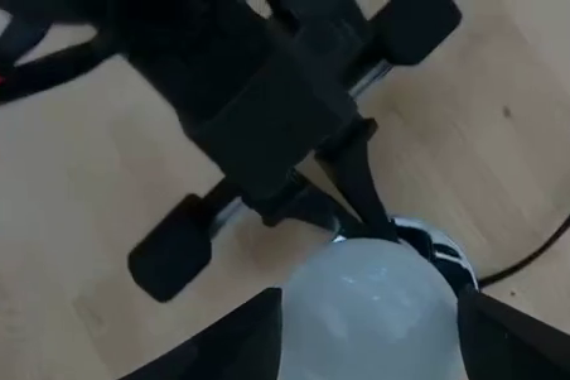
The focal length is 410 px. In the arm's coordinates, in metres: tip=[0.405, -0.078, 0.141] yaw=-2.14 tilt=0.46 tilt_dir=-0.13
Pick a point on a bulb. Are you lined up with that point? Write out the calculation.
Bulb: at (365, 335)
Where the gripper would land: (369, 299)
Error right in the image ≈ -0.001 m
Error up in the image ≈ -0.009 m
Image right, in the arm's axes = (cos(yaw), sin(yaw)) = (cos(-2.14), sin(-2.14)) = (-0.539, -0.842)
Image up, in the arm's axes = (-sin(yaw), cos(yaw)) = (0.842, -0.539)
Move = error right × image right + error up × image up = -0.001 × (-0.539, -0.842) + (-0.009) × (0.842, -0.539) = (-0.007, 0.006) m
New position = tip + move = (0.405, -0.078) + (-0.007, 0.006) = (0.398, -0.072) m
Distance to move = √((-0.007)² + 0.006²) = 0.009 m
Lined up (within 0.02 m)? 0.009 < 0.02, so yes
